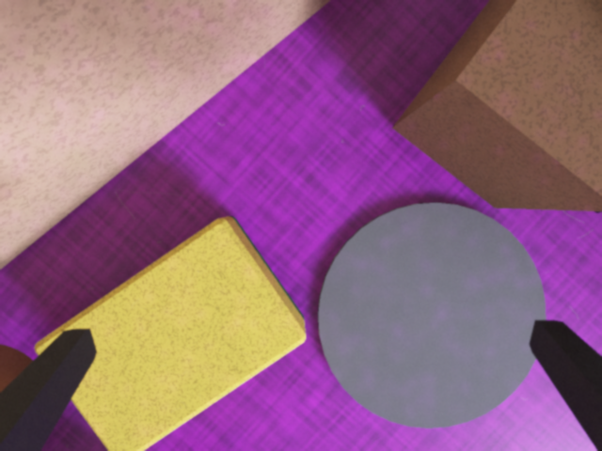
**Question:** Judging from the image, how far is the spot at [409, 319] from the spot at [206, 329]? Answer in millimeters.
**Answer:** 87 millimeters.

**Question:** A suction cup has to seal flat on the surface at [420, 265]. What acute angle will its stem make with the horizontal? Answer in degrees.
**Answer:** 90 degrees.

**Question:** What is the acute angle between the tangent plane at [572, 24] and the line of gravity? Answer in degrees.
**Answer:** 90 degrees.

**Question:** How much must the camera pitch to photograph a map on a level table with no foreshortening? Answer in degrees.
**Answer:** 3 degrees.

